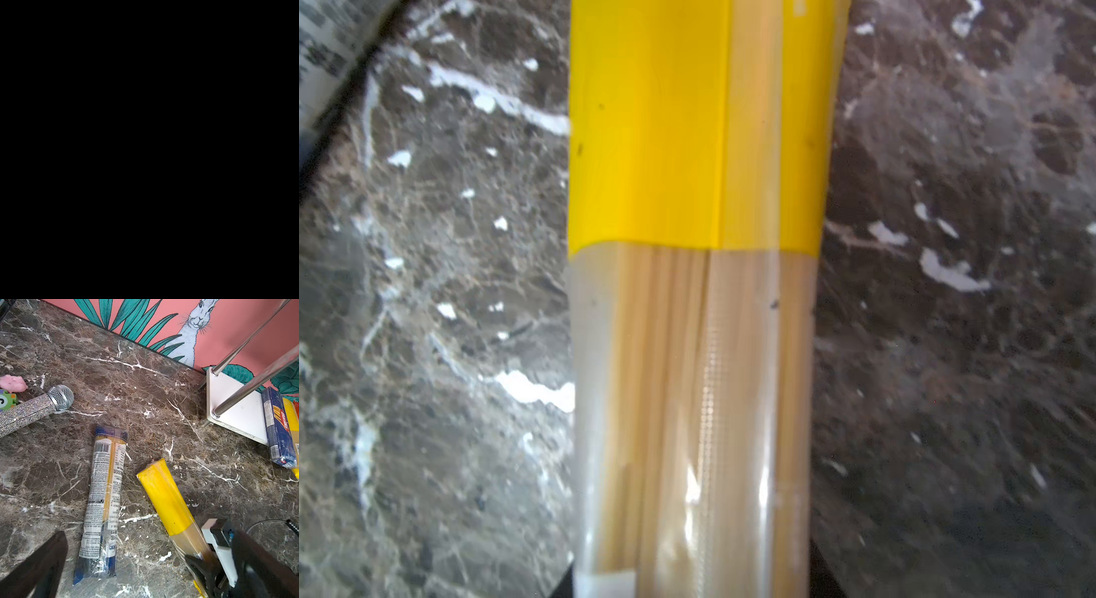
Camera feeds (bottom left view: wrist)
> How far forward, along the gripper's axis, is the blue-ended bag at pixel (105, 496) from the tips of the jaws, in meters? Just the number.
0.186
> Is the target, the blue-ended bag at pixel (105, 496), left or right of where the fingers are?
left
